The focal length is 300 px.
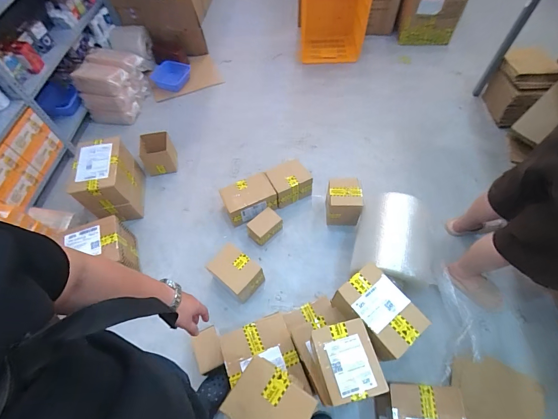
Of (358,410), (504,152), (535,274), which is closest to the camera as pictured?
(535,274)

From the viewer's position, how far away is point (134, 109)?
6.224 feet

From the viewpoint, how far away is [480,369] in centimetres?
115.5

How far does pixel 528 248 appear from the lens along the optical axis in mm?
1019

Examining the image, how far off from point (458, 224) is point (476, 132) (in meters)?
0.83

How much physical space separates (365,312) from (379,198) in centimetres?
62.0

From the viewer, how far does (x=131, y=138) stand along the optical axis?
1.94 m

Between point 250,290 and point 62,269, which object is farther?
point 250,290

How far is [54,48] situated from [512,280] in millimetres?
2496

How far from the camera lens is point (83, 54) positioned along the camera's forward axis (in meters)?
1.79

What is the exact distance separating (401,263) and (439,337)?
382 mm

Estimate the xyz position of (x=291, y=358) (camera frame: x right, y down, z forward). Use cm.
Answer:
(4.4, 52.6, 106.8)

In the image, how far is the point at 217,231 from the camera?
1.52 m

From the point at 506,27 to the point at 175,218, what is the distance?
2.27 meters

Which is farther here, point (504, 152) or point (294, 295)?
point (504, 152)

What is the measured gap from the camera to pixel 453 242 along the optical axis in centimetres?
144.0

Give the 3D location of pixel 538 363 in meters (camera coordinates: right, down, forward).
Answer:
(1.026, 0.606, 1.188)

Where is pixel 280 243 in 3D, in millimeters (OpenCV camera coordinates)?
(10, 168, 1492)

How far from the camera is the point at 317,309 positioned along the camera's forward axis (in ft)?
3.94

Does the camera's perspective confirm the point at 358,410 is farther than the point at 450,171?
No

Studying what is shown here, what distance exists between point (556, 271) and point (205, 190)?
151.3cm

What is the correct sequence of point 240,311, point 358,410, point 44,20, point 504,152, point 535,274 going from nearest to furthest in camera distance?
point 535,274 < point 358,410 < point 240,311 < point 44,20 < point 504,152

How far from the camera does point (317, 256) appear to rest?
1439mm
